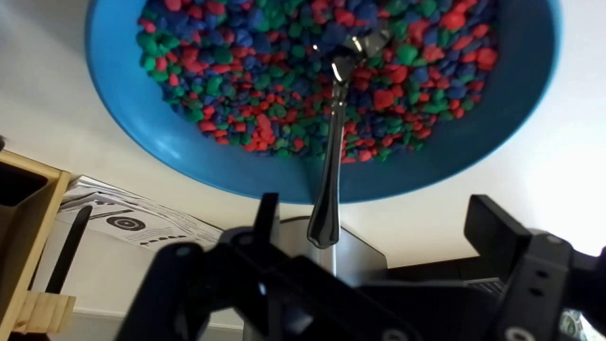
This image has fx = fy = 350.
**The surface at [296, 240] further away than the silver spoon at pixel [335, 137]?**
yep

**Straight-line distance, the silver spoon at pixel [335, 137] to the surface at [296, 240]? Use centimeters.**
Somewhere around 25.4 cm.

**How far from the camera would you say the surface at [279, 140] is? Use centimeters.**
Approximately 20.4 cm.

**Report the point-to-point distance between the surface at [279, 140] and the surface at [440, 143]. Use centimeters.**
It's about 8.9 cm.

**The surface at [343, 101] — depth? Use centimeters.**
Maybe 17.1 cm.

